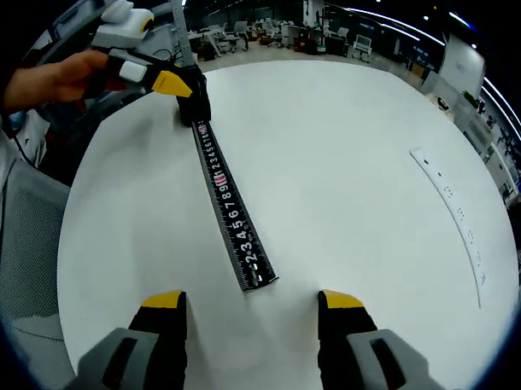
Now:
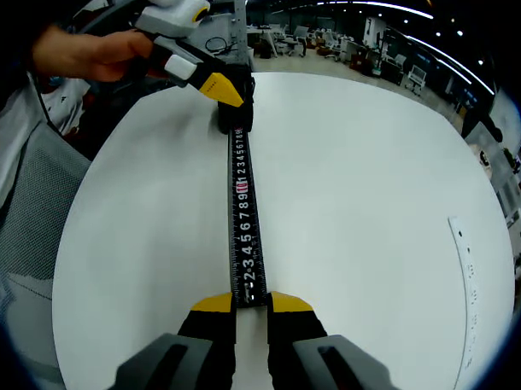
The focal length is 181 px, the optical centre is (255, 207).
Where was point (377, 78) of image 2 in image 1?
[323, 54]
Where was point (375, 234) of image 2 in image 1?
[342, 178]
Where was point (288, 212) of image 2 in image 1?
[259, 177]
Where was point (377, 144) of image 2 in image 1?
[328, 109]
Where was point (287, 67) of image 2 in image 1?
[233, 63]
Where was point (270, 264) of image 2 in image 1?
[255, 221]
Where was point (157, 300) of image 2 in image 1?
[163, 286]
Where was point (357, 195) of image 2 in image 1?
[317, 152]
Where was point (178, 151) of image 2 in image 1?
[150, 154]
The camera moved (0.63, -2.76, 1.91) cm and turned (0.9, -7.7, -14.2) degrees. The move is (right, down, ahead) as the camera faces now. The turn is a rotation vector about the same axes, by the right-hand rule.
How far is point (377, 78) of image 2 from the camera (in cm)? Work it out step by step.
Match in image 1: (323, 54)
Lens distortion: too large to triangulate
Depth by eye ≈ 268.9 cm
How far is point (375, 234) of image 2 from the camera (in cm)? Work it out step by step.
Match in image 1: (342, 178)
Lens distortion: too large to triangulate
Depth by eye ≈ 14.6 cm
